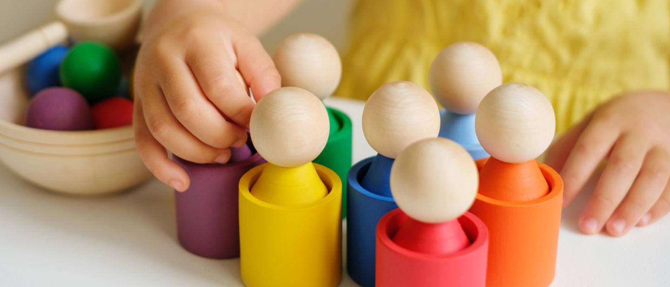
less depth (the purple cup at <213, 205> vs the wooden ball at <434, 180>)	The wooden ball
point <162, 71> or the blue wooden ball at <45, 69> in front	Point <162, 71>
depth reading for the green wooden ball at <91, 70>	18.6 inches
